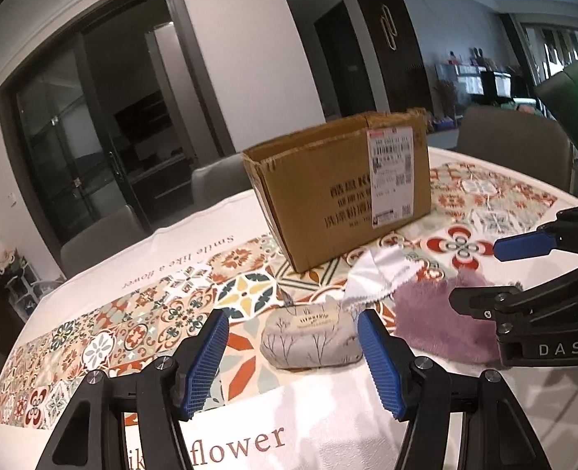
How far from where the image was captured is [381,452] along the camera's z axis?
117 millimetres

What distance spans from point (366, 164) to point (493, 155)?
0.47 m

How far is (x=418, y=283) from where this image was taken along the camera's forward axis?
0.729 ft

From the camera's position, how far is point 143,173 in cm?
298.0

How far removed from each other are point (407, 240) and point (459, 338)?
0.562 ft

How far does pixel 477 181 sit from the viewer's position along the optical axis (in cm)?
38.9

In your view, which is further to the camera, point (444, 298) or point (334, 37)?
point (334, 37)

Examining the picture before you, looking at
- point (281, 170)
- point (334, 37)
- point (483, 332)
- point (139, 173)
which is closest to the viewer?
point (483, 332)

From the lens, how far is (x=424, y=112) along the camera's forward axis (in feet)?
6.66

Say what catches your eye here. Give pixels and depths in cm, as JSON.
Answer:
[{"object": "grey fabric pouch", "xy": [311, 338], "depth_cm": 19.3}]

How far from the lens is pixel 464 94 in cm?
229.2

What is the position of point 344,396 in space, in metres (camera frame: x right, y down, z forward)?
(0.043, 0.126, 0.167)

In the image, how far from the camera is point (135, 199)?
140.5 centimetres

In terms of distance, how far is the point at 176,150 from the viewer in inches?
121.33

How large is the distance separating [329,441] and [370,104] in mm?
3122

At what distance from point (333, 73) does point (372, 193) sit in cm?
353.5

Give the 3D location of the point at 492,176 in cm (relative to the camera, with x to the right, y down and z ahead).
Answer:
(41.7, -12.8, 39.0)
